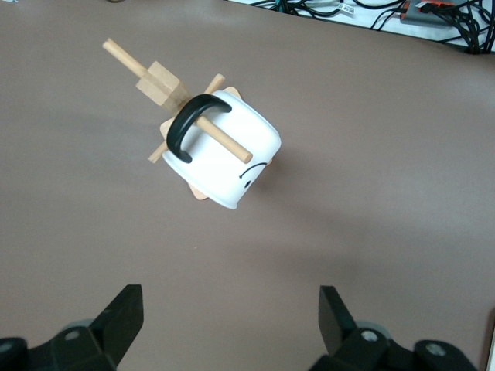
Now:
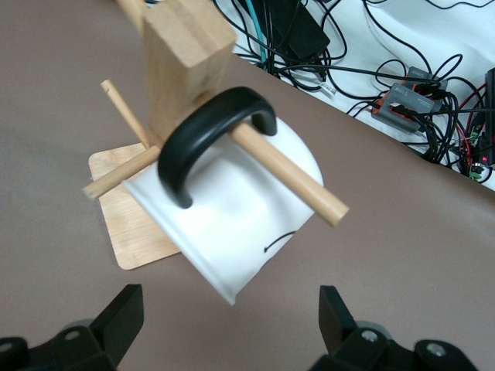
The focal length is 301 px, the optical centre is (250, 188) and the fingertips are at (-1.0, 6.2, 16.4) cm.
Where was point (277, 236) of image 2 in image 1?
[246, 168]
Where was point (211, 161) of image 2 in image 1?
[199, 133]
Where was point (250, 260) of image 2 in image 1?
[233, 184]
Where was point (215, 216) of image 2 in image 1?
[206, 164]
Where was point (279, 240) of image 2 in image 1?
[250, 170]
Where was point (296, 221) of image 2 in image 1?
[260, 156]
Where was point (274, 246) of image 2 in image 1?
[248, 173]
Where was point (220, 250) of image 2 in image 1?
[212, 181]
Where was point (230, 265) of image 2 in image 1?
[220, 188]
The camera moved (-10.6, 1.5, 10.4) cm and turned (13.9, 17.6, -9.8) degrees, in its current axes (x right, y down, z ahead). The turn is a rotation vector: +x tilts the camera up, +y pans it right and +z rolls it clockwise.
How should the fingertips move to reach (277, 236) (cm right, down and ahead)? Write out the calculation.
Same point in image 1: (246, 168)
Lens distortion: small
Without the rotation = (246, 168) rotated by (-13.9, -17.6, 9.8) degrees = (147, 234)
Parallax in x = 147 − 277 = -130 px
Pixels from centre = 147 − 250 = -103 px
Depth = (focal length × move right − pixels from centre × move ahead) / parallax = (301 × (-10.6) − (-103) × 10.4) / (-130) = (-3190.6 − (-1071.2)) / (-130) = -2119.4 / (-130) = 16.3 cm
Right of the camera = (x − centre x) × depth / focal length = (277 − 250) × 16.3 / 301 = 1.5 cm
Down from the camera = (y − centre y) × depth / focal length = (236 − 188) × 16.3 / 301 = 2.6 cm
Offset = (right, down, depth) − fingertips = (1.5, 2.6, 16.3) − (-1.0, 6.2, 16.4) = (2.5, -3.6, -0.1) cm
Is that point where the fingertips would close? no
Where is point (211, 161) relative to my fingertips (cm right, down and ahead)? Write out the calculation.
Same point in image 1: (199, 133)
Lens distortion: small
Without the rotation = (199, 133) rotated by (-13.9, -17.6, 9.8) degrees = (102, 188)
Parallax in x = 102 − 211 = -109 px
Pixels from centre = 102 − 250 = -148 px
Depth = (focal length × move right − pixels from centre × move ahead) / parallax = (301 × (-10.6) − (-148) × 10.4) / (-109) = (-3190.6 − (-1539.2)) / (-109) = -1651.4 / (-109) = 15.2 cm
Right of the camera = (x − centre x) × depth / focal length = (211 − 250) × 15.2 / 301 = -2.0 cm
Down from the camera = (y − centre y) × depth / focal length = (161 − 188) × 15.2 / 301 = -1.4 cm
Offset = (right, down, depth) − fingertips = (-2.0, -1.4, 15.2) − (-1.0, 6.2, 16.4) = (-1.0, -7.6, -1.2) cm
Is that point where the fingertips would close? no
